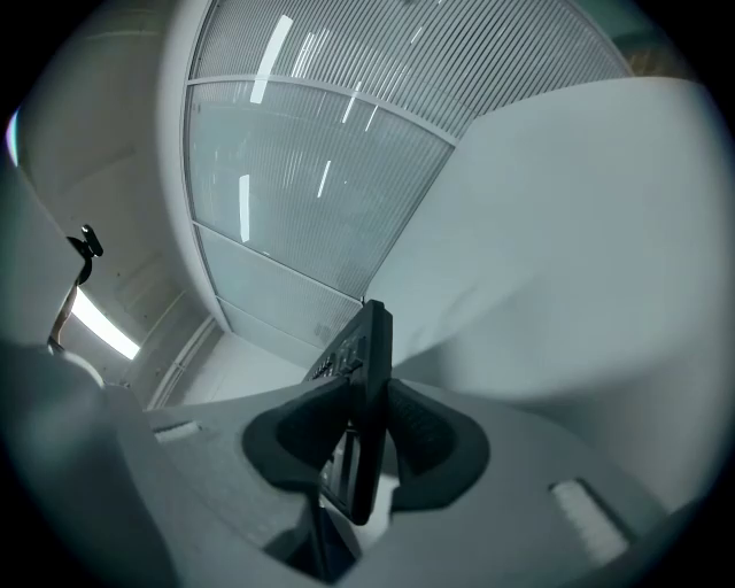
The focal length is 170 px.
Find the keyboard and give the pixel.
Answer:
(365, 396)

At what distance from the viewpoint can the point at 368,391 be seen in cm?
9.0
